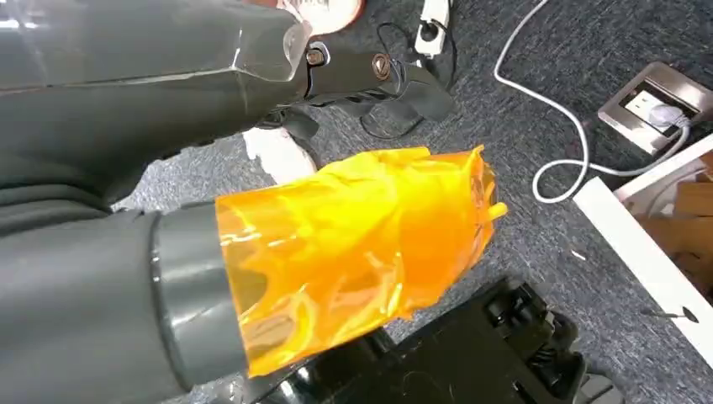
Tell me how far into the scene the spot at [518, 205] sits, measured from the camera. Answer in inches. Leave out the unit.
25.2
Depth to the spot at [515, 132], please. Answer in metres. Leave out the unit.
0.660
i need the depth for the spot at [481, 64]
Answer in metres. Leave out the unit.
0.704
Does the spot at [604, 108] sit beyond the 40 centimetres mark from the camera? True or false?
true
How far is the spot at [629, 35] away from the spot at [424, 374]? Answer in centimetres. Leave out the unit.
70.2
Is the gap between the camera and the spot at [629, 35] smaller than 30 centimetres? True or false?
false
